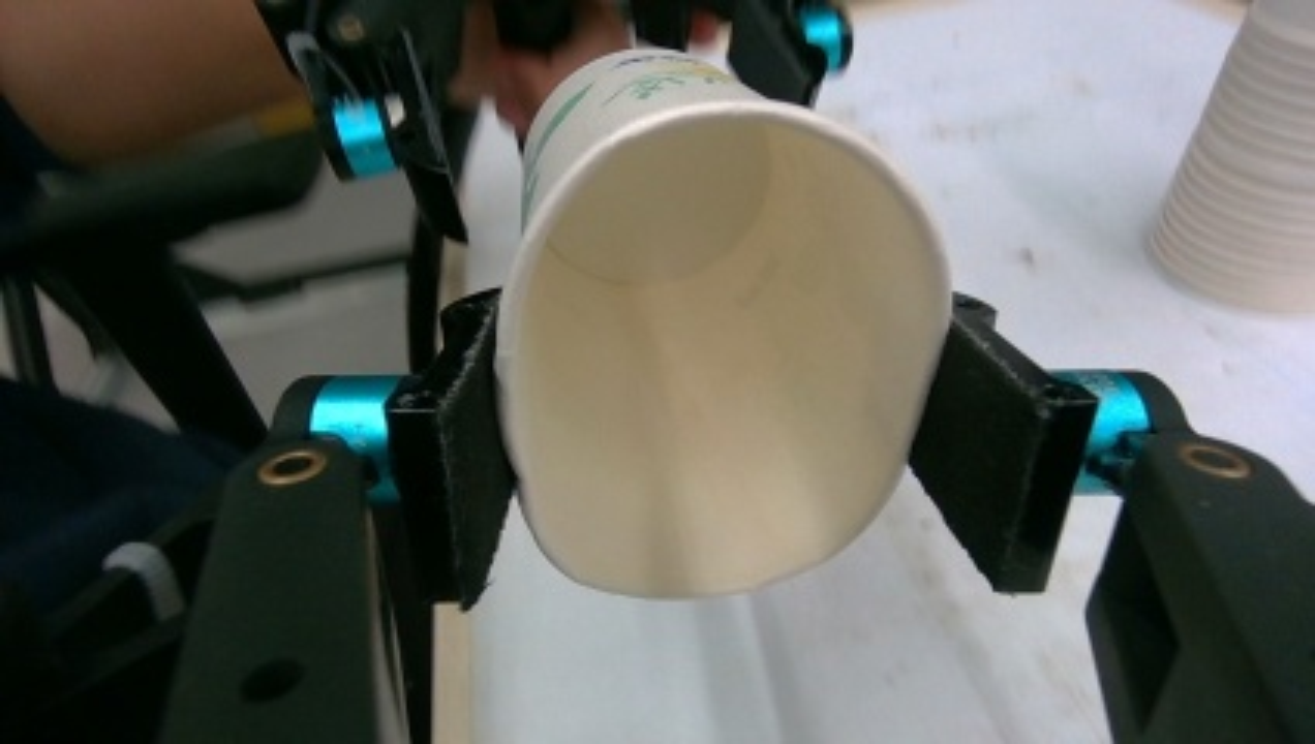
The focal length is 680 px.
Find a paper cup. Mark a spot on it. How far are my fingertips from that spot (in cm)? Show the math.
Where the fingertips would meet: pixel (709, 423), depth: about 11.2 cm
Paper cup: pixel (724, 317), depth: about 14.1 cm
Forward = object depth - fingertip depth = 14.1 - 11.2 = 2.9 cm
Right of the fingertips: about 0.5 cm
Down from the fingertips: about -2.0 cm
Distance = sqrt(forward^2 + right^2 + down^2) = sqrt(2.9^2 + 0.5^2 + (-2.0)^2) = 3.6 cm
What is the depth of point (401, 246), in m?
1.534
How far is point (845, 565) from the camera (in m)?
0.215
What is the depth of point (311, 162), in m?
0.386
